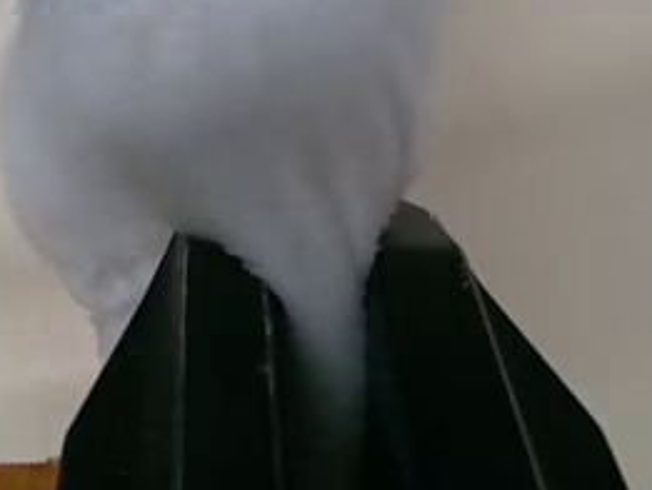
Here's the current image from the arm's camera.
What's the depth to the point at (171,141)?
7.3 centimetres
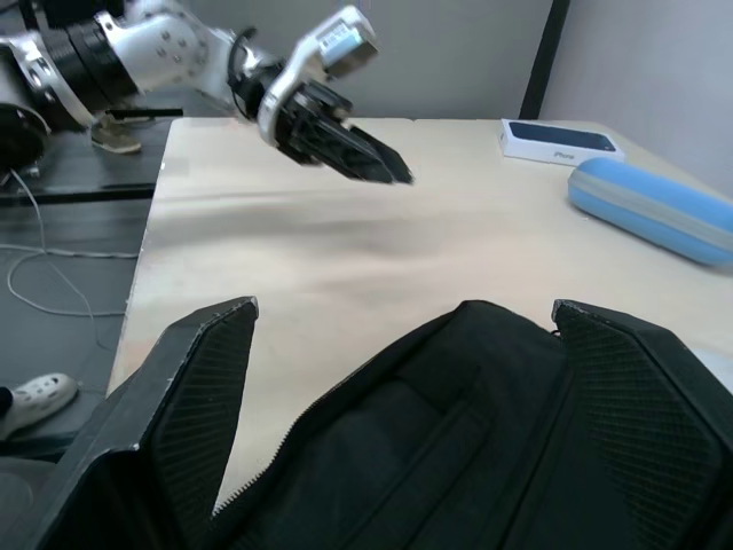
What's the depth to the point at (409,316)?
36.1 centimetres
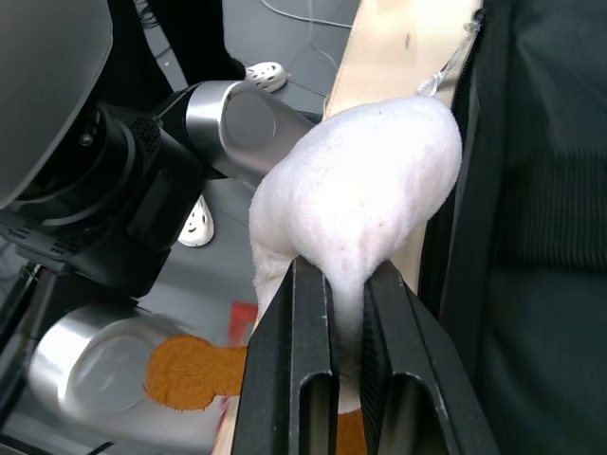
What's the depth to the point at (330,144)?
8.8 centimetres
